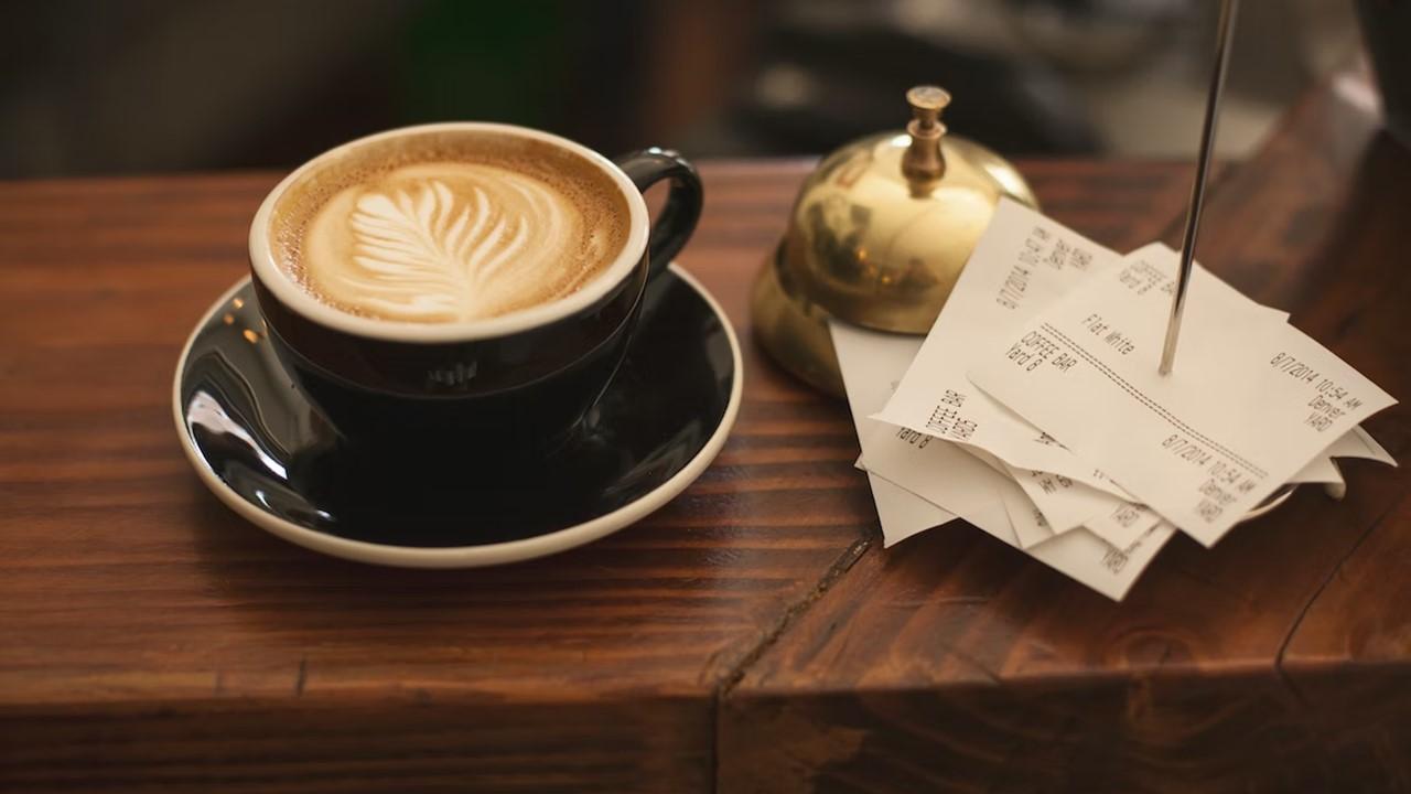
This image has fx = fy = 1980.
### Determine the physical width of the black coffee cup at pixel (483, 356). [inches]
4.3 in

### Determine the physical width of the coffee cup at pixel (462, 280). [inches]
4.6 in

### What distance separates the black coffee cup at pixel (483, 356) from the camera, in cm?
50.0 cm

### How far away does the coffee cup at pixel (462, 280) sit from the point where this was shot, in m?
0.530 m

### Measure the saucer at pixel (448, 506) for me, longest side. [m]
0.146 m

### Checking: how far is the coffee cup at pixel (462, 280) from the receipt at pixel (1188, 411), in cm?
19.7 cm

